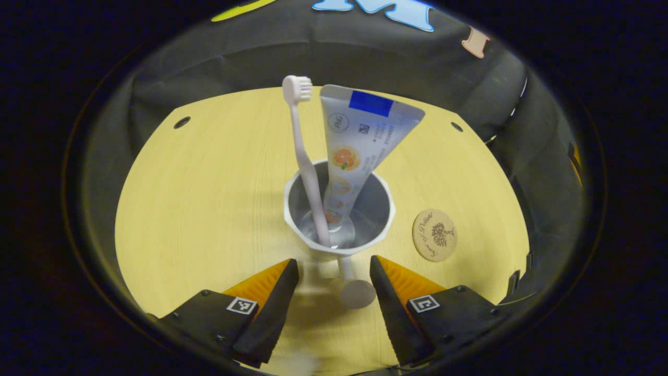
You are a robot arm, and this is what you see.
Prompt: Depth to the wooden desktop at (209, 198), please. In inches, please. Roughly is fine.
Response: 8

Prompt: Which one is deeper in the image, the round wooden coaster at (434, 235) or the point at (279, 287)?
Response: round wooden coaster at (434, 235)

Prompt: From the viewpoint of this shot, is the point at (453, 198) under 6 inches away?
Response: Nope

Prompt: Work out which of the point at (432, 114) and the point at (439, 156) is closer to the camera.
Response: point at (439, 156)

